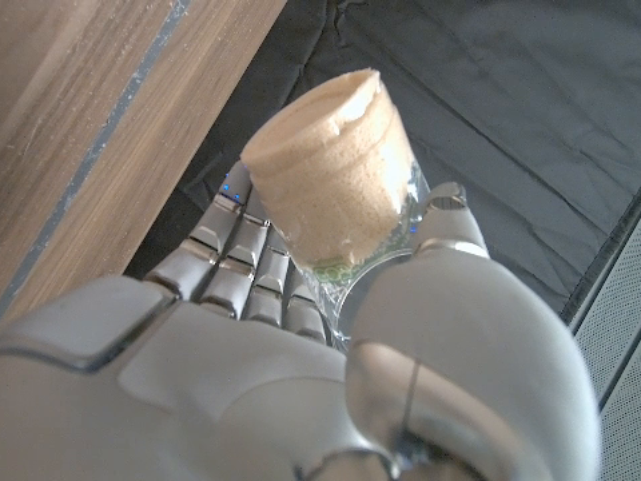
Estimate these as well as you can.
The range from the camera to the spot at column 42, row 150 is 7.6 inches.
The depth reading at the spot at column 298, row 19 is 21.3 inches.
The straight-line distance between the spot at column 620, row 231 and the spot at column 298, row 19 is 32.0 inches.
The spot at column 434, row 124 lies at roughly 24.0 inches from the camera.
